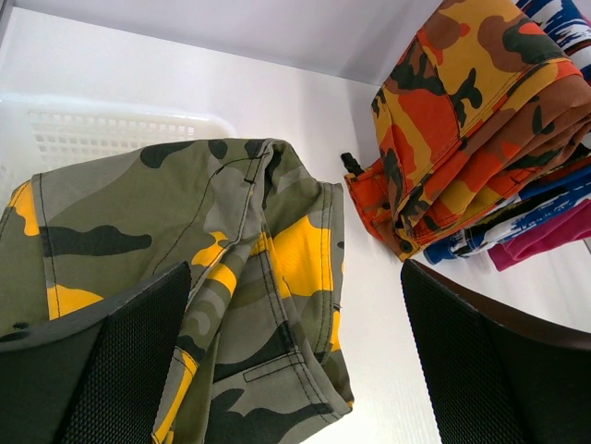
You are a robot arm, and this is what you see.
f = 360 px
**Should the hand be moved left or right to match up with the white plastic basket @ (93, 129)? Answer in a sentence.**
Relative to the gripper, the white plastic basket @ (93, 129) is on the left.

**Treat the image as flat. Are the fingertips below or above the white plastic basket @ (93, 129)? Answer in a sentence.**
In the image, the fingertips are below the white plastic basket @ (93, 129).

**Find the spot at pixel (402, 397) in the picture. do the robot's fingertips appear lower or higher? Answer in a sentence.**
The robot's fingertips are higher in the picture.

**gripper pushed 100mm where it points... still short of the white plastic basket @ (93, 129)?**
Yes.

